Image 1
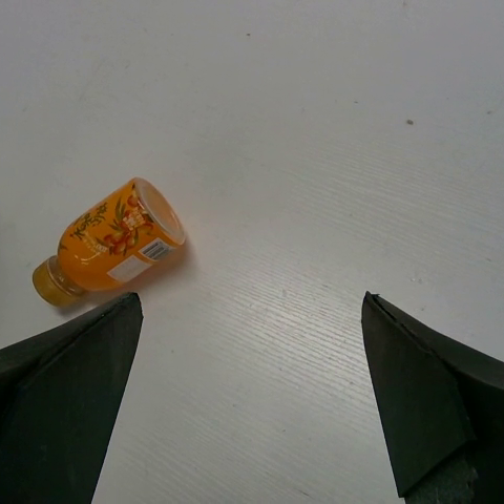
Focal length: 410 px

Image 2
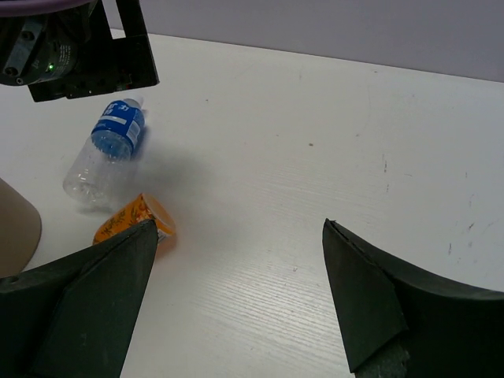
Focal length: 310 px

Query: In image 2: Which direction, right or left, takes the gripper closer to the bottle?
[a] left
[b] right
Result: [a] left
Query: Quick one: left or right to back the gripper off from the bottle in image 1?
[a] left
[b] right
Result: [b] right
